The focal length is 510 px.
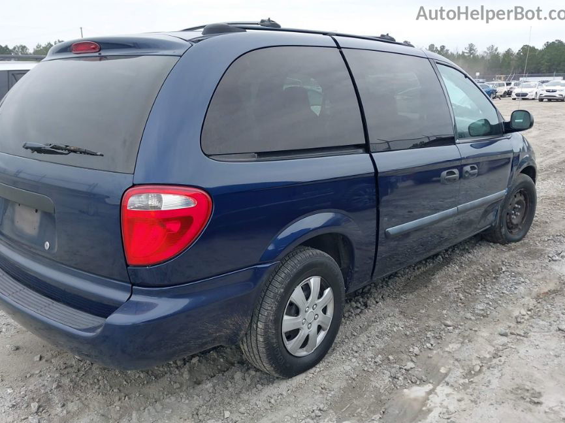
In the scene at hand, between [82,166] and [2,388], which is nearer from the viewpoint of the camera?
[82,166]

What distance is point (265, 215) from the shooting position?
2.43 metres

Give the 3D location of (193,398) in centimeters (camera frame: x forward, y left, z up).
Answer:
(271, 48, -101)

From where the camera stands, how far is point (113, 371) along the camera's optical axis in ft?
9.60

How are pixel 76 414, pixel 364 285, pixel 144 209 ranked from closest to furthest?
pixel 144 209 < pixel 76 414 < pixel 364 285

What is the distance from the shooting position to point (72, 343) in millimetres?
2253

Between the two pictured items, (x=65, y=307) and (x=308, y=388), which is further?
(x=308, y=388)

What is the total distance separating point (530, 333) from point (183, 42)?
283 centimetres

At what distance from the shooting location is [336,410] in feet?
8.59

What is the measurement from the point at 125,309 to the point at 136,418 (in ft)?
2.47

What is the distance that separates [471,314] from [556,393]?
1.00 m

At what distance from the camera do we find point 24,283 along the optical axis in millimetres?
2613

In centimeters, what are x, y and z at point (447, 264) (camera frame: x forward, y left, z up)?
(459, -149, -48)

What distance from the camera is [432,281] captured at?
13.9ft

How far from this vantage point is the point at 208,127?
89.8 inches

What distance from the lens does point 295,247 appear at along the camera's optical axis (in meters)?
2.69

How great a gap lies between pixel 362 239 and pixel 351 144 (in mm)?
577

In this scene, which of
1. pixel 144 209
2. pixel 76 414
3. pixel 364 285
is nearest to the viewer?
pixel 144 209

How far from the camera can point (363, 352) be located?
316 centimetres

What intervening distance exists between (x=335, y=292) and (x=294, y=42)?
143 cm

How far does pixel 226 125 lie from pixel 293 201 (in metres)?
0.51

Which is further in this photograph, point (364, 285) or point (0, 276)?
point (364, 285)

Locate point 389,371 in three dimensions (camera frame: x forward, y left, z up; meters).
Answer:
(2.96, -0.63, -0.94)
